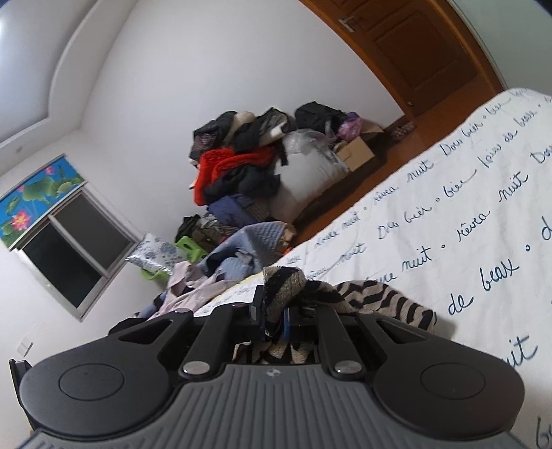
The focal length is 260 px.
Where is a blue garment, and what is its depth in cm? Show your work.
Pixel: (228, 211)
Endpoints: (227, 196), (235, 227)
Size in pixels = √((235 − 227)² + (227 − 196)²) = 32 px
Real size ≈ 20.9 cm
Distance = focal length × real size / size in pixels = 260 × 20.9 / 32 = 169.8 cm
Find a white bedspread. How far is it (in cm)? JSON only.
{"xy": [455, 229], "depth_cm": 19.0}
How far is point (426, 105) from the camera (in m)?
1.58
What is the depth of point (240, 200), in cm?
166.2
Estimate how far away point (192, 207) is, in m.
2.71
